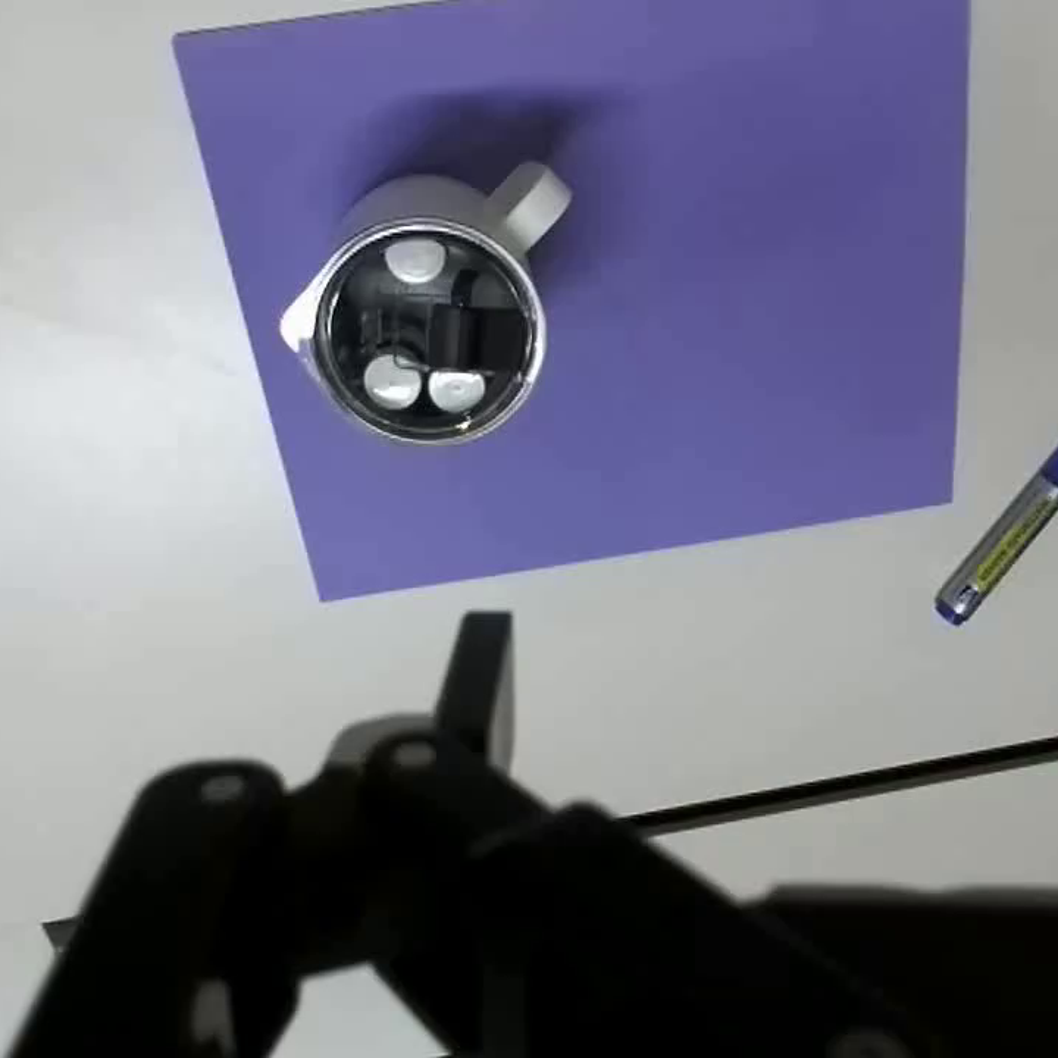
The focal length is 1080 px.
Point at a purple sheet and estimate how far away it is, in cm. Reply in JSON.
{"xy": [748, 122], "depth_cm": 46.6}
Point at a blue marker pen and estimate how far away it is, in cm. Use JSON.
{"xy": [1048, 490], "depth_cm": 56.1}
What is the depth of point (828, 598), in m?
0.585
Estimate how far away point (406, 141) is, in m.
0.450
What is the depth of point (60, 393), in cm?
47.7
